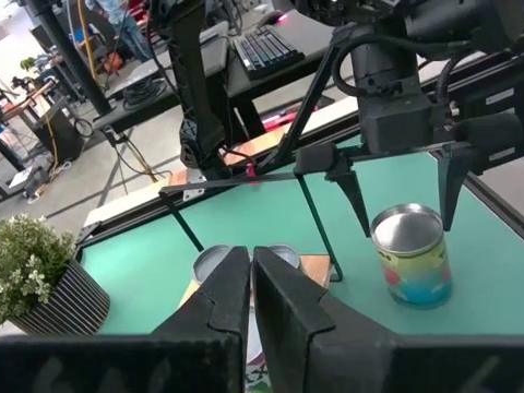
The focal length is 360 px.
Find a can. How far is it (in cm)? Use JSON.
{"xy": [407, 236], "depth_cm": 34.9}
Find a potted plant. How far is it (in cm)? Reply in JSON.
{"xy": [22, 280], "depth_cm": 49.7}
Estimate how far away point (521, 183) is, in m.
1.43
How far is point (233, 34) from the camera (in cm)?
132.7
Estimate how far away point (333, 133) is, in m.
0.70
